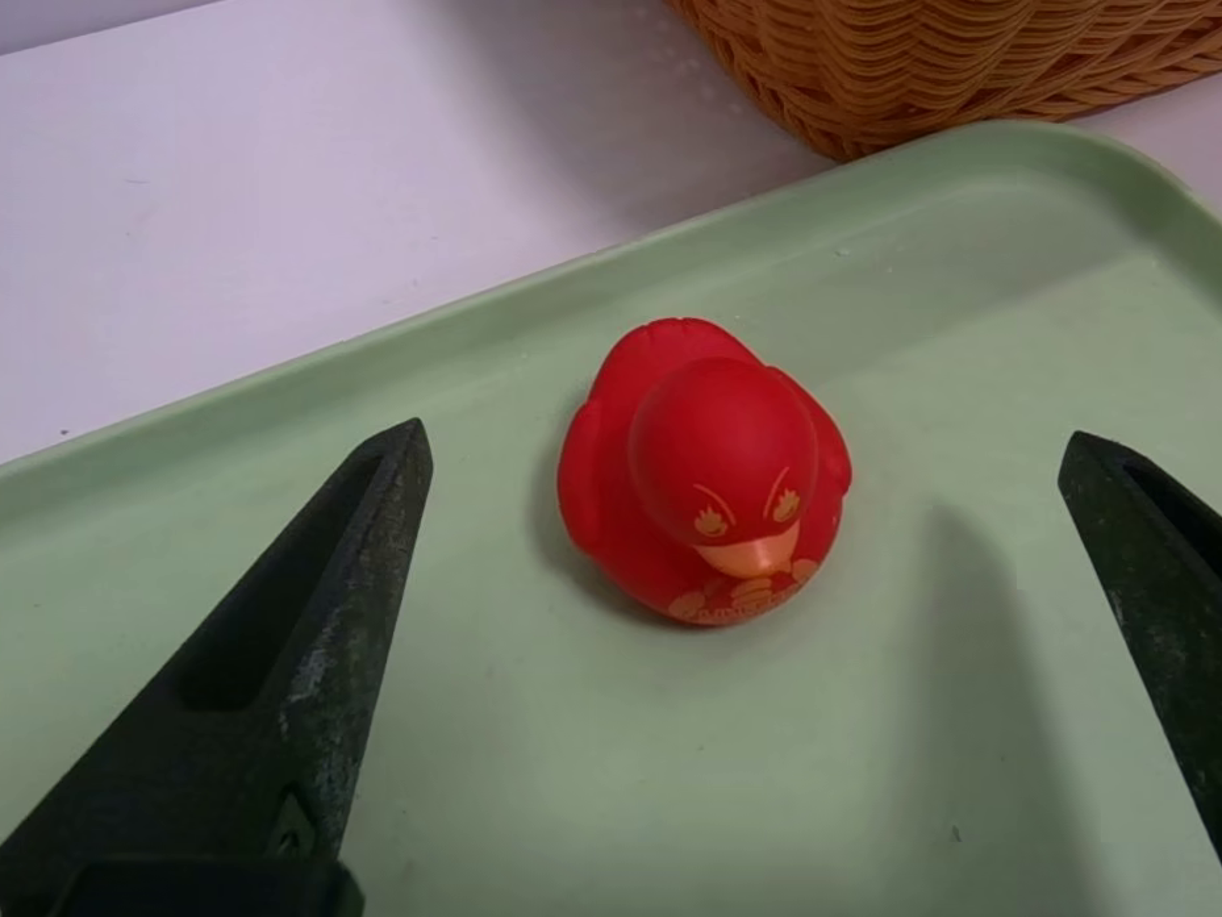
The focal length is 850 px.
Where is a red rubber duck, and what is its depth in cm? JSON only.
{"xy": [707, 458], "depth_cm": 11.1}
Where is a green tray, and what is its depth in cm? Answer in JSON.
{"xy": [875, 761], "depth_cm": 12.8}
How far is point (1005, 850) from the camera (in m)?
0.121
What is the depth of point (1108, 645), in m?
0.137
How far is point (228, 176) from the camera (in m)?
0.213
